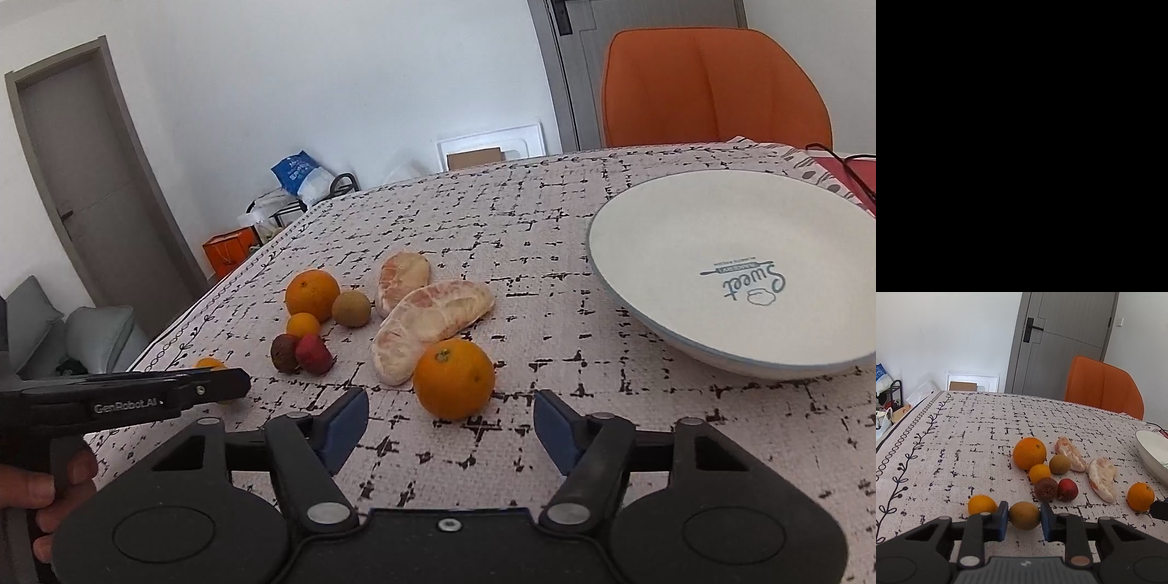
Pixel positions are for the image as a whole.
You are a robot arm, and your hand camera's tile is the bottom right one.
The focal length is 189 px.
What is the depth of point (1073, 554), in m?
0.06
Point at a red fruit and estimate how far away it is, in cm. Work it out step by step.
Position in the image: (1068, 490)
Edge pixels: (1067, 501), (1068, 478)
Size in pixels = √((1068 − 1067)² + (501 − 478)²) = 23 px
True size ≈ 2.5 cm
Depth = focal length × true size / size in pixels = 189 × 2.5 / 23 = 20.5 cm
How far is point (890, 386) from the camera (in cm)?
127.2
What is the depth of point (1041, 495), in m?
0.19
